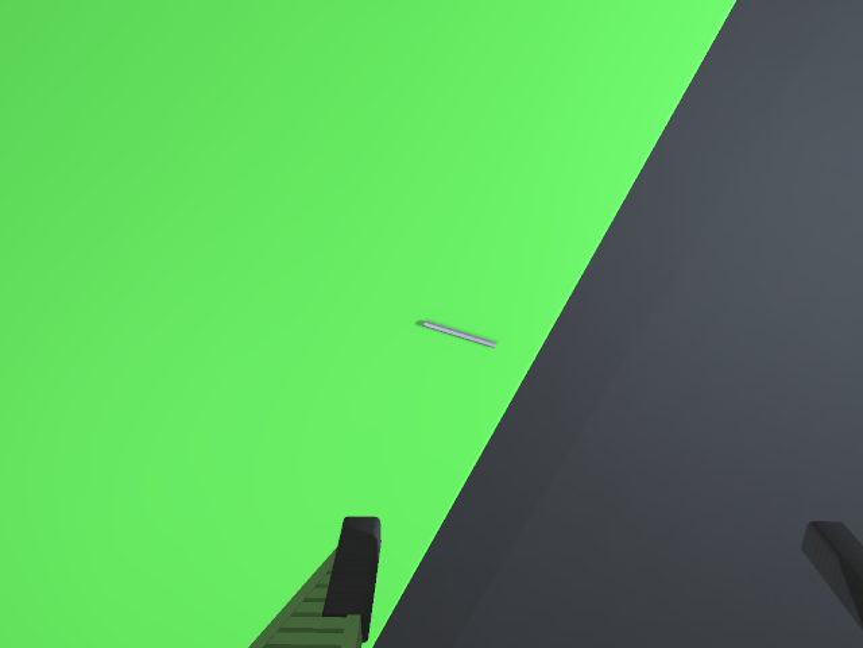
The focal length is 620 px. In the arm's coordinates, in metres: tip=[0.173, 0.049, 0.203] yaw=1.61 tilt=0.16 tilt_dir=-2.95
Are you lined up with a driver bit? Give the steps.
Driver bit: at (460, 334)
Where the gripper would land: (506, 308)
Gap right in the picture: about -0.028 m
Gap up in the picture: about -0.015 m
Picture right, in the arm's axes = (cos(yaw), sin(yaw)) = (cos(1.61), sin(1.61)) = (-0.039, 0.999)
Picture up, in the arm's axes = (-sin(yaw), cos(yaw)) = (-0.999, -0.039)
Move = gap right * picture right + gap up * picture up = -0.028 * (-0.039, 0.999) + (-0.015) * (-0.999, -0.039) = (0.016, -0.027) m
New position = tip + move = (0.173, 0.049) + (0.016, -0.027) = (0.189, 0.022) m
Length of the move = sqrt(0.016^2 + (-0.027)^2) = 0.031 m
Lined up (within 0.02 m)? 0.031 >= 0.02, so no
